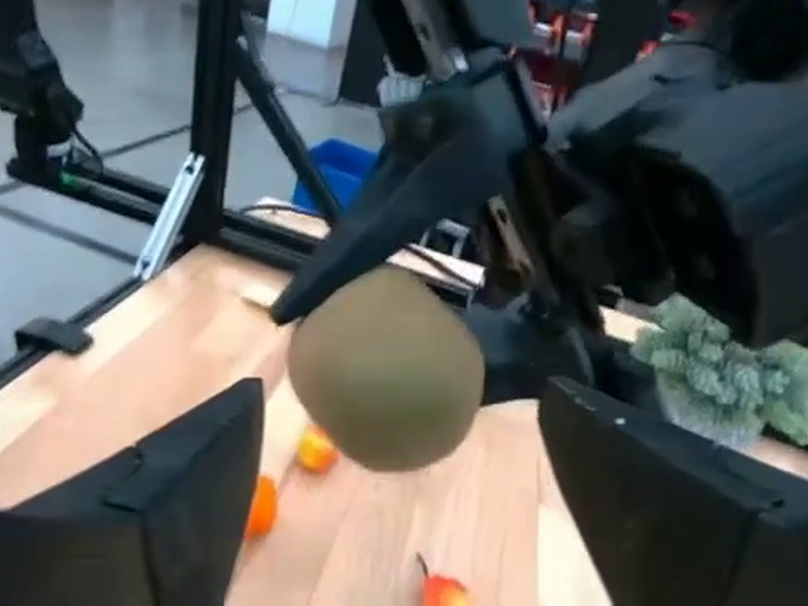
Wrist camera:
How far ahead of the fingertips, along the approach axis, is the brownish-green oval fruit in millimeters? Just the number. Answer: 17
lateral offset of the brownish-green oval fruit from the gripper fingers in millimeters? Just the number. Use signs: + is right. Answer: -2
